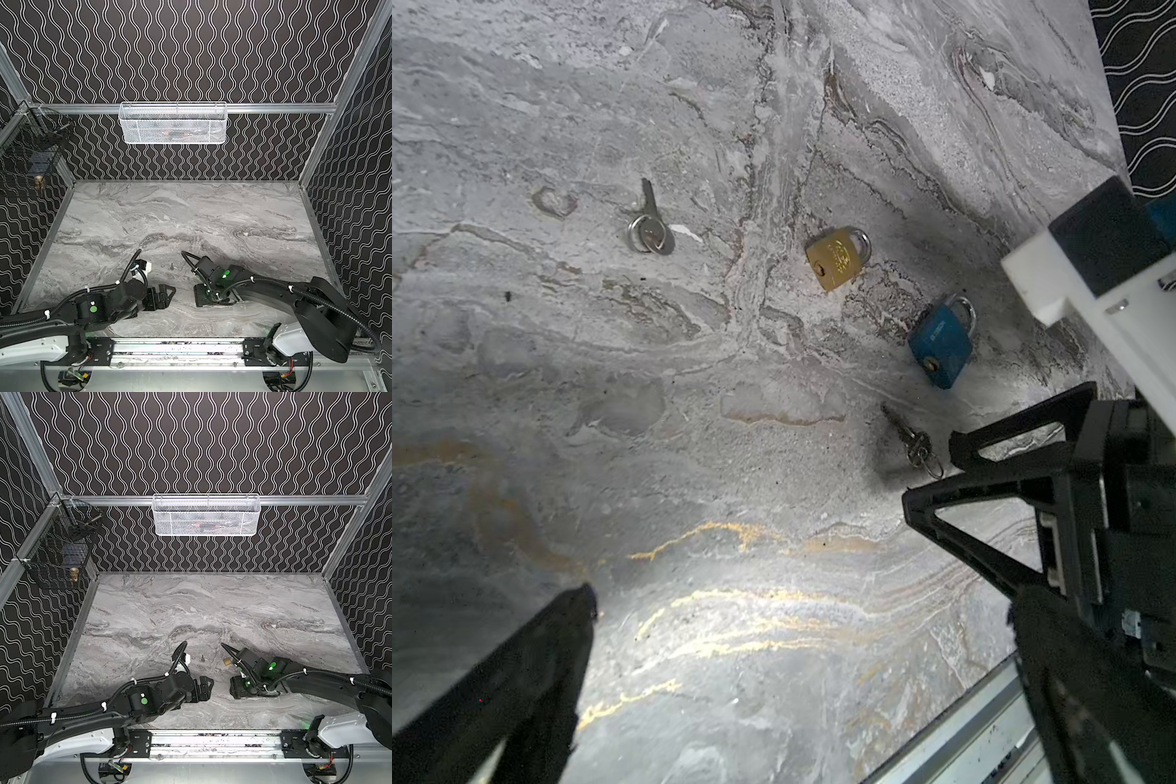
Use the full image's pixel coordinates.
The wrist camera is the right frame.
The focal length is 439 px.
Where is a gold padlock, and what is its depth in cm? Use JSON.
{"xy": [838, 259], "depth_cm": 23.0}
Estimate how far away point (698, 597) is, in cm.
17.3
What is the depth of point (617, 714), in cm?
15.1
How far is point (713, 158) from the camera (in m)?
0.210
